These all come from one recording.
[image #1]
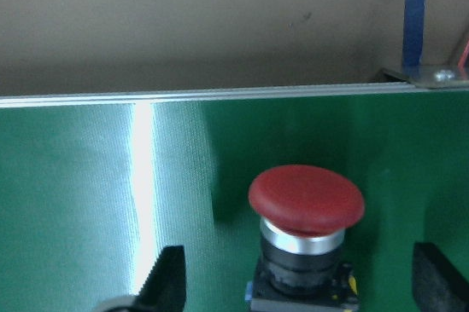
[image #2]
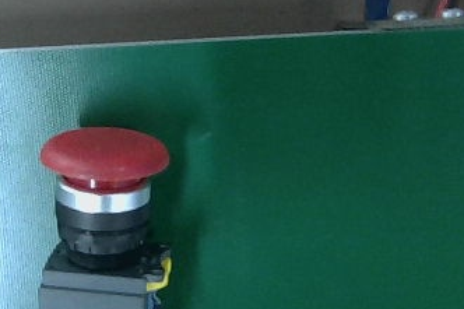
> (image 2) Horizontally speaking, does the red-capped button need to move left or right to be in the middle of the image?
Right.
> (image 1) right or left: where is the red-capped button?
Right.
